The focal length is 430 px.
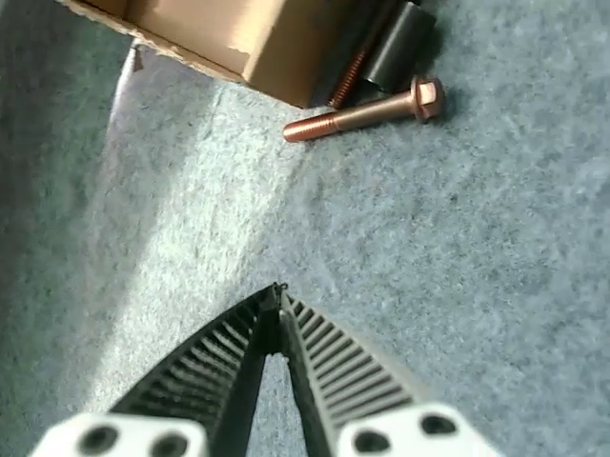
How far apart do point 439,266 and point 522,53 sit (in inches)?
3.53

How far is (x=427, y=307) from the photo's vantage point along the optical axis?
0.19 m

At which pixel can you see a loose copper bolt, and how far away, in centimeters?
(368,109), 18.6 centimeters

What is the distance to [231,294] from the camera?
0.24 metres

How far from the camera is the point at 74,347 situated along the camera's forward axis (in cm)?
30.3

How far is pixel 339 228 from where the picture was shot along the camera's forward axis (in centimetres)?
20.5

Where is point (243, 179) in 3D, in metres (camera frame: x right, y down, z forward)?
(-0.033, -0.026, 0.230)

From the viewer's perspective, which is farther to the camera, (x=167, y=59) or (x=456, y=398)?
(x=167, y=59)

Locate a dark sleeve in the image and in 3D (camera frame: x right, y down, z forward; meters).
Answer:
[400, 47], at (0.039, -0.074, 0.176)

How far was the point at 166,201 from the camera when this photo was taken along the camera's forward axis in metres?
0.26

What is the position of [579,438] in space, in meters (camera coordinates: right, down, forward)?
(0.103, 0.079, 0.161)

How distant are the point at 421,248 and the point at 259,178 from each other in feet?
0.30

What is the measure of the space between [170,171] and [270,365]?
0.412 ft

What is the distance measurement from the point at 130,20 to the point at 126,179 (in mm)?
96

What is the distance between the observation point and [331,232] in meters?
0.21

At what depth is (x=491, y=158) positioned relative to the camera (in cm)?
17.4

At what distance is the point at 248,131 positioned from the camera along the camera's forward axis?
8.99 inches

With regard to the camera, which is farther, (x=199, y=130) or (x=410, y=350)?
(x=199, y=130)

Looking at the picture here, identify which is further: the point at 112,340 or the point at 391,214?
the point at 112,340
